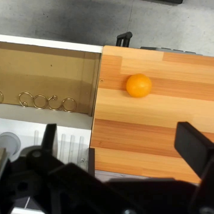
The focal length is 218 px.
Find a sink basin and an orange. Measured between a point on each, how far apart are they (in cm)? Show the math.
Sink basin: pixel (25, 65), depth ≈ 50.5 cm
Orange: pixel (138, 86), depth ≈ 41.1 cm
Offset in the image plane ≈ 24.5 cm
Depth offset = 50.5 - 41.1 = 9.4 cm
Distance = √(offset in the image plane² + depth offset²) = √(24.5² + 9.4²) = 26.2 cm
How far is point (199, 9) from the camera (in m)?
0.959
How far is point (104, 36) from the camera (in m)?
1.029
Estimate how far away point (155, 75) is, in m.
0.422
